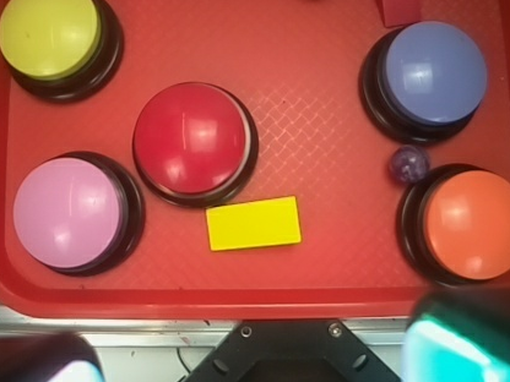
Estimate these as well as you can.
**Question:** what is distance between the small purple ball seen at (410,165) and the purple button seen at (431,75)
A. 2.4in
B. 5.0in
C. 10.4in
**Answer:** A

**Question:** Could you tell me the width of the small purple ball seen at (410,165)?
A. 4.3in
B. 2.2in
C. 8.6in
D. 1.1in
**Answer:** D

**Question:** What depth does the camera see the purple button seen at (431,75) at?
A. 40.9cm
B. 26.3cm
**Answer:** B

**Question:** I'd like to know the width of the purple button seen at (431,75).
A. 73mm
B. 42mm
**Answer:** A

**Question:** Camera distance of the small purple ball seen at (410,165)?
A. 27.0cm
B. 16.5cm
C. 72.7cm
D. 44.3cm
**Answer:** A

